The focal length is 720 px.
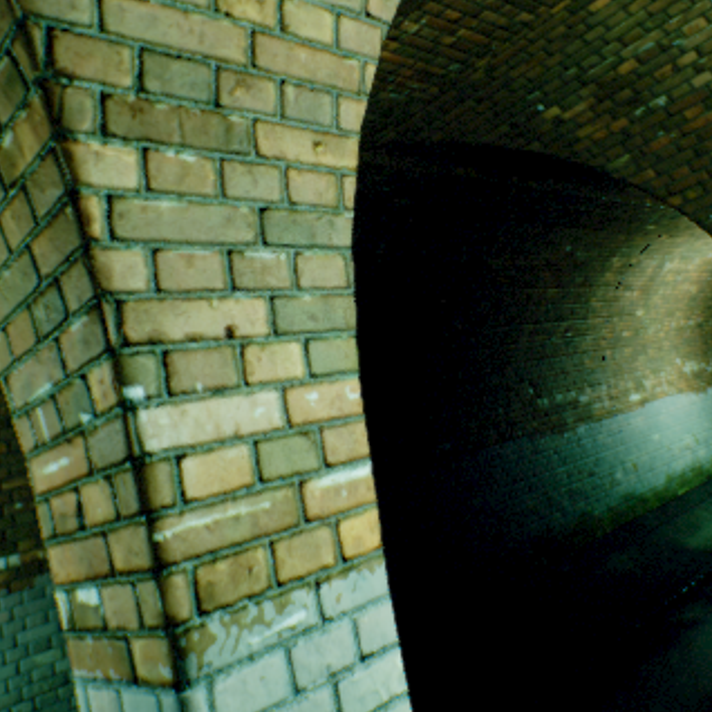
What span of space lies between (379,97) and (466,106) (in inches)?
26.9

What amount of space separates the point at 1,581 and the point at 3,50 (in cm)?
529

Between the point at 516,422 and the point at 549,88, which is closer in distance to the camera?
the point at 549,88

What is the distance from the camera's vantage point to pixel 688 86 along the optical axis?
4420 mm

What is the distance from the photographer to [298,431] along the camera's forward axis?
1.47 m

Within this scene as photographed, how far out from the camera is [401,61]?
427 centimetres

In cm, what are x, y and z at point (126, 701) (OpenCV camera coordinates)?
(-40, 61, 139)

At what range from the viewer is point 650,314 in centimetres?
1262

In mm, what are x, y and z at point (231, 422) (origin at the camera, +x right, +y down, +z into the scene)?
(-224, 115, 1374)

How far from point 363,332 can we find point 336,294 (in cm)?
641

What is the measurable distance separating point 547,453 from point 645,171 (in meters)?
5.93

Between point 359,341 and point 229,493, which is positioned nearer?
point 229,493

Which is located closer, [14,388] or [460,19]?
[14,388]

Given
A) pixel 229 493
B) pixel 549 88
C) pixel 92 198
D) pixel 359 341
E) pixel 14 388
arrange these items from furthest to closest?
pixel 359 341 > pixel 549 88 > pixel 14 388 > pixel 229 493 > pixel 92 198

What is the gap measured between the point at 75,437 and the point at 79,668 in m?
0.48

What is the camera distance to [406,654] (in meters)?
7.69

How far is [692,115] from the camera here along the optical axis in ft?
15.0

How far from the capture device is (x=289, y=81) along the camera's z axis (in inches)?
60.0

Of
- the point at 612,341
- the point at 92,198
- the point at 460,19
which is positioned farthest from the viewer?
the point at 612,341

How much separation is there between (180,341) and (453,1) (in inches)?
127

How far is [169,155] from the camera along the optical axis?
1346 mm

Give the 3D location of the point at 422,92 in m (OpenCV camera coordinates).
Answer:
(0.46, -1.81, 4.72)

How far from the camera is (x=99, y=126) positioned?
1.26m
